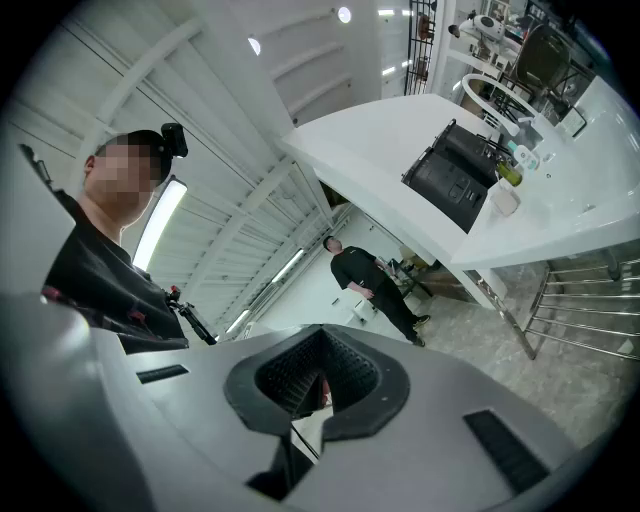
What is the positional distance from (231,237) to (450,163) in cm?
287.8

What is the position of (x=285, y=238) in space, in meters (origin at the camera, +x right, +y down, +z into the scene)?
(-0.828, -0.298, 3.418)

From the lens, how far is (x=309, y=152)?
4.379 feet

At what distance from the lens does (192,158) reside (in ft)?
3.683

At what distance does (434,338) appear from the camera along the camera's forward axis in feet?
3.926

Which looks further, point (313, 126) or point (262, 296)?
point (262, 296)

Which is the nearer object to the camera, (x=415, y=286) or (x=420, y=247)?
(x=420, y=247)

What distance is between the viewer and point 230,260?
265.9cm

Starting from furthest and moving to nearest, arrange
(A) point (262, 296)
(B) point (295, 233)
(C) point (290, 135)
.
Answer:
(A) point (262, 296), (B) point (295, 233), (C) point (290, 135)

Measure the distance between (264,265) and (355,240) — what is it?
8.794ft

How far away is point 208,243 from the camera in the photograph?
6.589 ft

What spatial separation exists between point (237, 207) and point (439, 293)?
292.5 cm

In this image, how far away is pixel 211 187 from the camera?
4.977ft

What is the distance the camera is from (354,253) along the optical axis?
1.761m

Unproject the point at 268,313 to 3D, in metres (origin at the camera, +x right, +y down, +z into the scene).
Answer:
(-1.704, 2.007, 4.517)

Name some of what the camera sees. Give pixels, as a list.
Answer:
- cup (505,200)

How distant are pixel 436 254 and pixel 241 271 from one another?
11.424ft

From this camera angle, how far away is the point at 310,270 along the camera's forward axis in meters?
4.462
